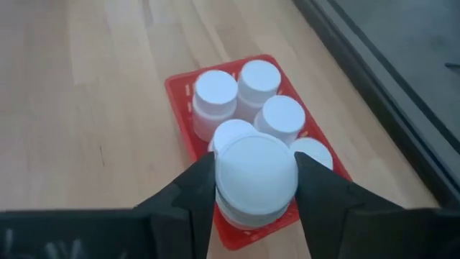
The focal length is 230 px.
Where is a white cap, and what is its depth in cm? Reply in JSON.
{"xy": [305, 144], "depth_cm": 17.9}
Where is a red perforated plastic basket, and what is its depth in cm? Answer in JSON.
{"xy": [237, 238], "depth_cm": 15.7}
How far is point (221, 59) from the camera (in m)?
0.307
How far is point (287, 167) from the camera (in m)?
0.097
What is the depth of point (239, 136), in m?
0.104
